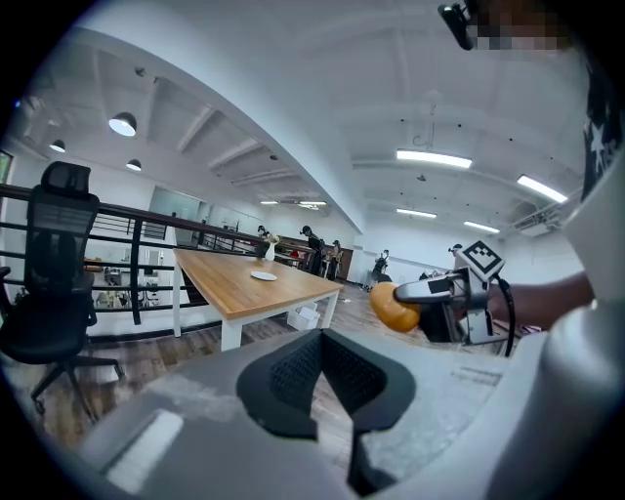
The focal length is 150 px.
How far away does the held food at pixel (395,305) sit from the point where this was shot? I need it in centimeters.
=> That's 19.1 centimeters.
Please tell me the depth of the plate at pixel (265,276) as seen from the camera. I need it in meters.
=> The depth is 0.864 meters.
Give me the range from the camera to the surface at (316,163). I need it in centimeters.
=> 232.8 centimeters from the camera.
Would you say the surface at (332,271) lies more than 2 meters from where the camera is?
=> Yep.
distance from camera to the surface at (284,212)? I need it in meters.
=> Around 6.486 meters.
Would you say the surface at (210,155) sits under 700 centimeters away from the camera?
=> Yep.
